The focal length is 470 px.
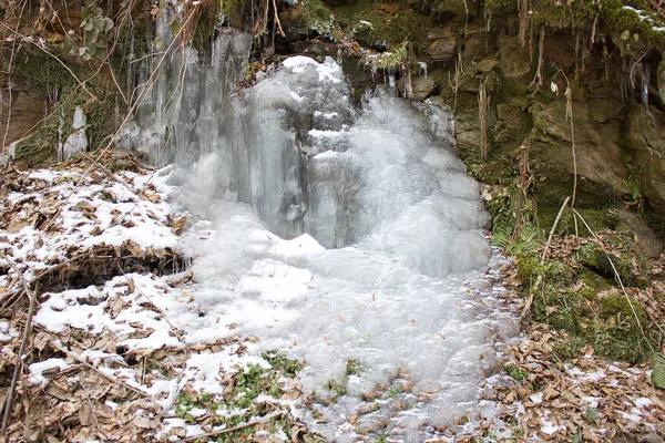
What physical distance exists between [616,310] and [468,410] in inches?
76.3

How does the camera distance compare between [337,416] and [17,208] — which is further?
[17,208]

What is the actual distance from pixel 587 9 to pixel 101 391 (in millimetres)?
5983

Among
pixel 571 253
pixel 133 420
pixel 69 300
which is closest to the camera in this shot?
pixel 133 420

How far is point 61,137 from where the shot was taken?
6.45 m

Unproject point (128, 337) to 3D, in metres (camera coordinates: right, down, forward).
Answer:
(-1.68, 0.95, 3.87)

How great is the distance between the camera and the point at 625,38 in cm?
488

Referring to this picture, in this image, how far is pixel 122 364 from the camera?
3.68 m

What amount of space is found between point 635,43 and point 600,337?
3.11 metres

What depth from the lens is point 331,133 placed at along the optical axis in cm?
580

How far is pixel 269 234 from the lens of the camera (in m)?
5.27

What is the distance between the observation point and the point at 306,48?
6.51m

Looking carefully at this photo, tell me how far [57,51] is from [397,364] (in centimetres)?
611

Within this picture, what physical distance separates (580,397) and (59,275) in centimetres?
449

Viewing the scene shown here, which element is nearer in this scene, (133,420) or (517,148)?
(133,420)

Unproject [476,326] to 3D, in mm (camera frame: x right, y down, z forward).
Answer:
(1293, 943, 4234)

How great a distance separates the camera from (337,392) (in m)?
3.62

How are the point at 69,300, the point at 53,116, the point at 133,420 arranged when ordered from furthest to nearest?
the point at 53,116 → the point at 69,300 → the point at 133,420

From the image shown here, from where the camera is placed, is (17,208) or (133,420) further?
(17,208)

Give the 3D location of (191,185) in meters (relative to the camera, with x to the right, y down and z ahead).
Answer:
(-1.69, -0.43, 5.62)

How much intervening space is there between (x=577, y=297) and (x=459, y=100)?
304 centimetres

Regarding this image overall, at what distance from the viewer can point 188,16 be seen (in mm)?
5352

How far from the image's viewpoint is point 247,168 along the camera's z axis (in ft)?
18.4
